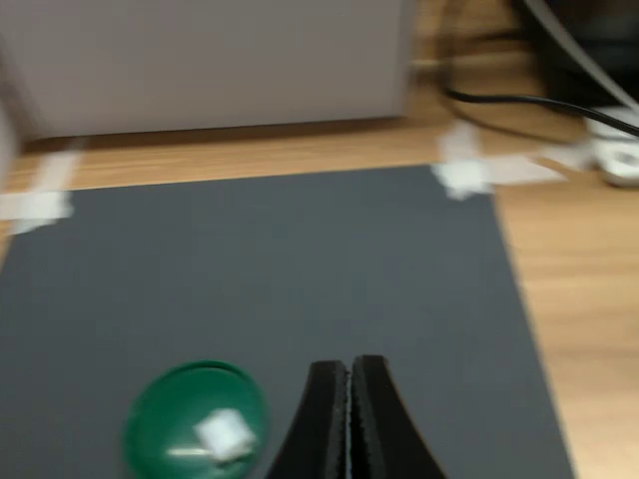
Which of the spot at pixel 223,53 and the spot at pixel 485,349 is at the front, depth-wise? Answer in a sentence.
Comparing how far the spot at pixel 223,53 and the spot at pixel 485,349 are from the camera, the nearer is the spot at pixel 485,349.

Is the spot at pixel 120,459 nearer the camera than the spot at pixel 307,160 is?
Yep.

Looking at this photo, what's the depth of the spot at pixel 493,45? Answer in a sentence.
From where the picture was taken, the spot at pixel 493,45 is about 64.6 cm away.

What's the distance from my viewpoint to the spot at pixel 220,42? Answer in a sentence.
The distance from the camera to the spot at pixel 220,42 is 52.7 cm.

Camera distance of the spot at pixel 443,228? Answer in a sentence.
The spot at pixel 443,228 is at a depth of 48.4 cm.

How far does the spot at pixel 485,349 sit from the spot at pixel 120,459? Answer in a sentence.
In the real scene, the spot at pixel 120,459 and the spot at pixel 485,349 are separated by 24.5 cm, point to point.

